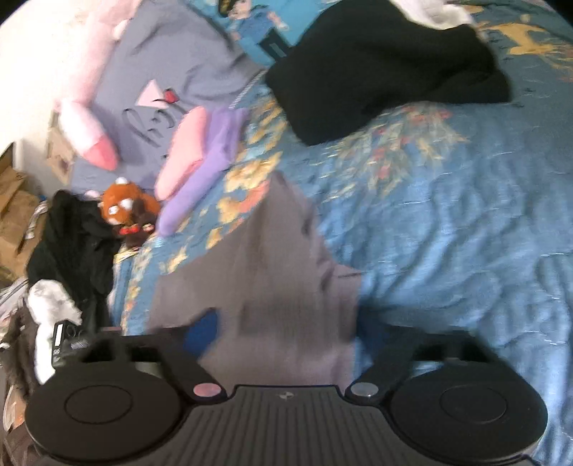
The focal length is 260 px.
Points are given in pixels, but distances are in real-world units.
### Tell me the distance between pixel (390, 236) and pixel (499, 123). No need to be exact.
About 110 millimetres

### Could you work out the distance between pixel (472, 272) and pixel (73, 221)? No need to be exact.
About 1259 millimetres

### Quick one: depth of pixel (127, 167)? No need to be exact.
About 797 millimetres

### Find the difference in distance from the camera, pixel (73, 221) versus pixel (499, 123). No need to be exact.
About 749 millimetres

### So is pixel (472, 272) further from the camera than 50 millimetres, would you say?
Yes

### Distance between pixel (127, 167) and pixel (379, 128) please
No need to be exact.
About 903 millimetres

